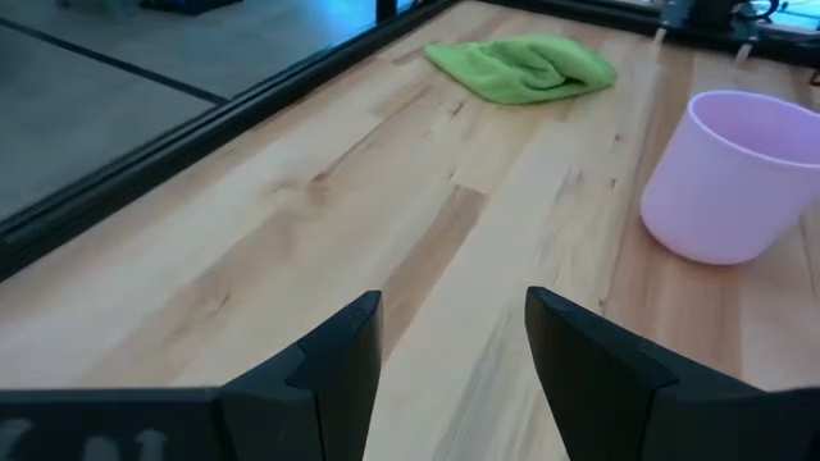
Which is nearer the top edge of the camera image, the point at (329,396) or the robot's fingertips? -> The robot's fingertips are nearer the top of the camera image than the point at (329,396).
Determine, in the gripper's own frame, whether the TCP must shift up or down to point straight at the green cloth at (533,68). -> You'd move up.
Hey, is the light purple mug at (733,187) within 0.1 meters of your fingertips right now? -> no
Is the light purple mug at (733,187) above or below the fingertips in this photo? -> The light purple mug at (733,187) appears above the fingertips in the photo.
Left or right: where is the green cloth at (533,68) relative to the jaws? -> Easy: right.
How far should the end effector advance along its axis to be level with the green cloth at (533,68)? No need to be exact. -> 0.36 meters more.
